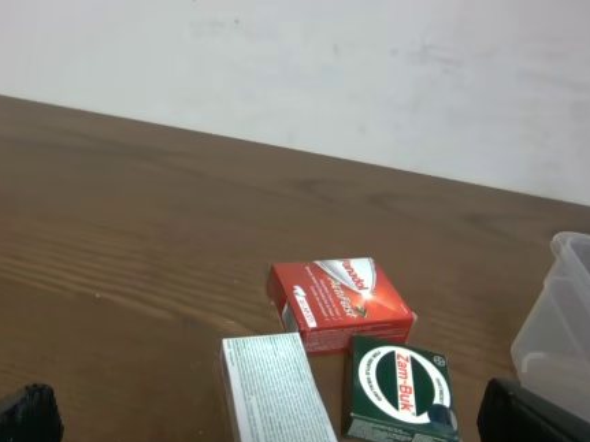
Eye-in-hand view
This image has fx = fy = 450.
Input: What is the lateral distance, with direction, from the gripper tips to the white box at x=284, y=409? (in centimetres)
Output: right: 1.3
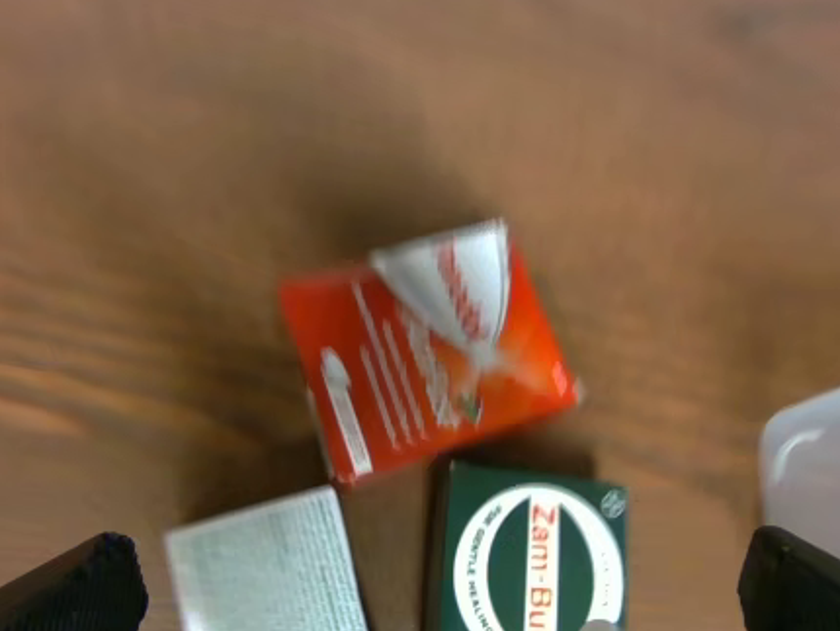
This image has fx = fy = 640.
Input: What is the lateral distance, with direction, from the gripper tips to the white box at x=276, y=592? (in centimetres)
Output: left: 4.3
